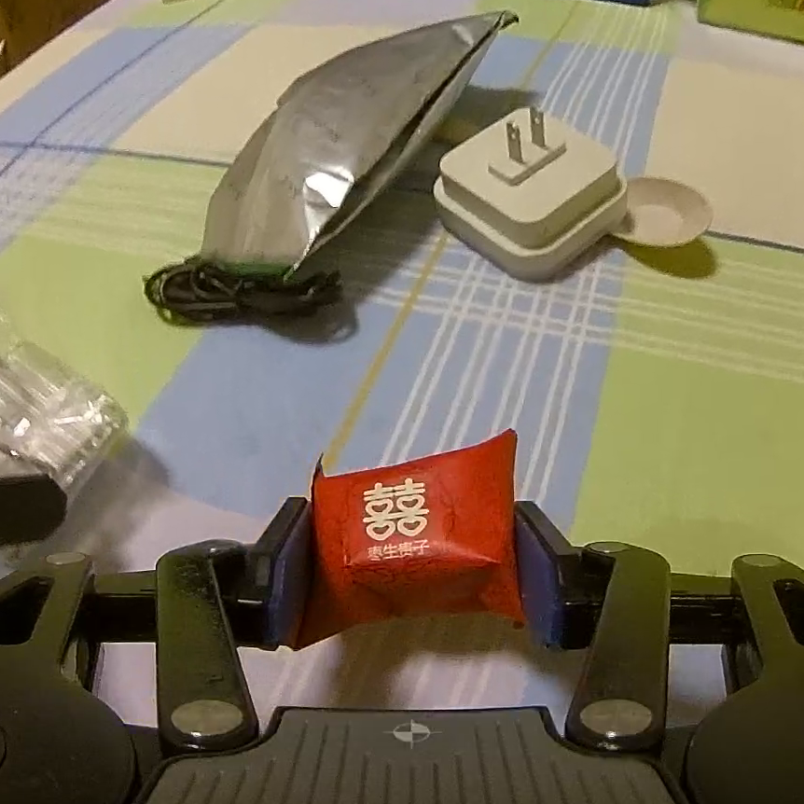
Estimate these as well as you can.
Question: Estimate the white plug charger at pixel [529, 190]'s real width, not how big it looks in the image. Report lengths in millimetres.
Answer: 66 mm

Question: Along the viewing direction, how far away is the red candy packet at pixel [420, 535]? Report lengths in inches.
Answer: 5.0 in

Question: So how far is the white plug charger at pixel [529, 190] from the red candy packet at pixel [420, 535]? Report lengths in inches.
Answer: 6.3 in

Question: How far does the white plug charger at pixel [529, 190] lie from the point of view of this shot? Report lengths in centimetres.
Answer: 25.0 cm

